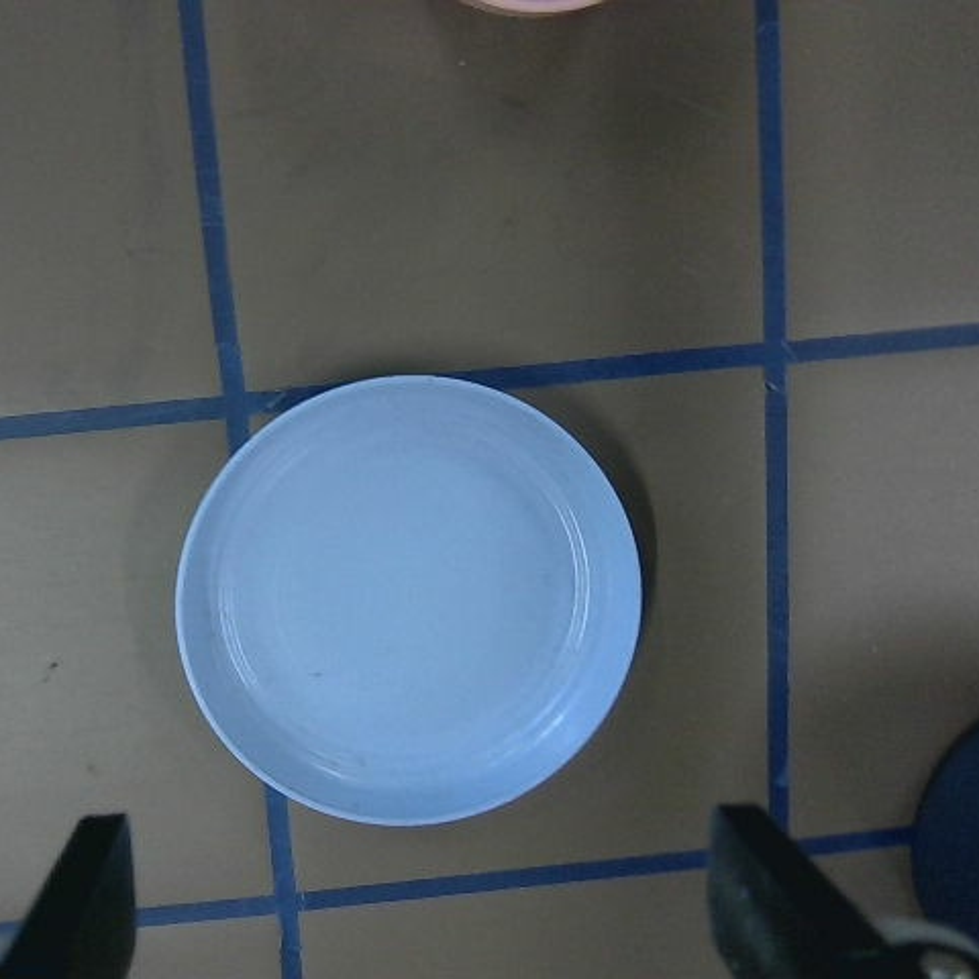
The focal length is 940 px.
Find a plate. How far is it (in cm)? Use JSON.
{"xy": [410, 565], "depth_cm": 42.6}
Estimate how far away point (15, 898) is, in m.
0.45
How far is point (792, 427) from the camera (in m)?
0.42
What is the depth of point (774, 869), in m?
0.13
